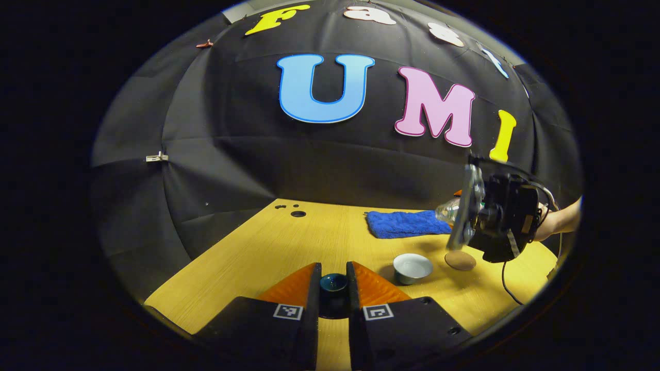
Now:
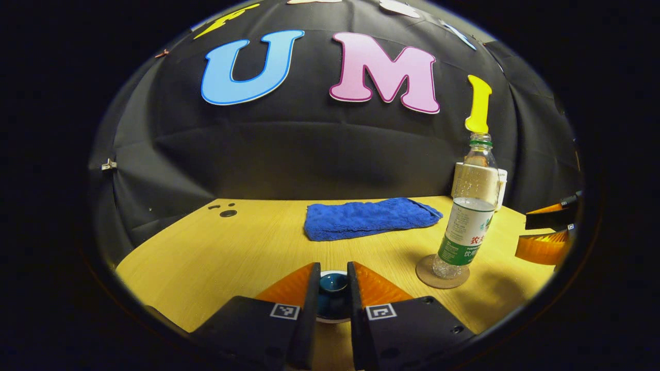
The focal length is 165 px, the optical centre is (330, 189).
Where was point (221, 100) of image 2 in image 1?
[303, 117]
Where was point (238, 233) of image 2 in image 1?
[317, 231]
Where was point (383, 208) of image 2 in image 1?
[421, 218]
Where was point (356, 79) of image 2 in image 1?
[415, 115]
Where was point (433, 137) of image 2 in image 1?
[462, 165]
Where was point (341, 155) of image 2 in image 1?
[396, 175]
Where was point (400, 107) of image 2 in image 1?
[443, 141]
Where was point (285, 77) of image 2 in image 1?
[362, 106]
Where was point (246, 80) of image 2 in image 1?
[327, 102]
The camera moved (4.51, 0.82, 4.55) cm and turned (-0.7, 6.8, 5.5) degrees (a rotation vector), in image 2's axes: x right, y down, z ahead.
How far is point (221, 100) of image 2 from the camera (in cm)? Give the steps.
Match in image 1: (303, 117)
Lens distortion: too large to triangulate
Depth by eye ~ 11.1 cm
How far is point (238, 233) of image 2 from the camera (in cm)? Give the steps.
Match in image 1: (317, 231)
Lens distortion: too large to triangulate
Depth by eye ~ 11.0 cm
